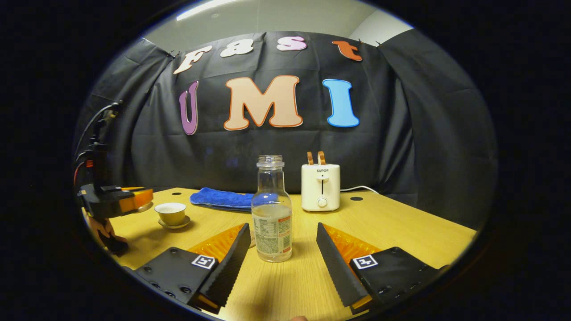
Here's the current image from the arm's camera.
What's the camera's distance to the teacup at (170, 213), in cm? 25.0 cm.
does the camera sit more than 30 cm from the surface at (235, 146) Yes.
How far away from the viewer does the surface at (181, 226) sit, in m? 0.273 m.
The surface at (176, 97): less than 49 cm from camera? No.
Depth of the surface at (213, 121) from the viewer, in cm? 68.6 cm.
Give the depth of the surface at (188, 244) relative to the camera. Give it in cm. 21.5 cm.
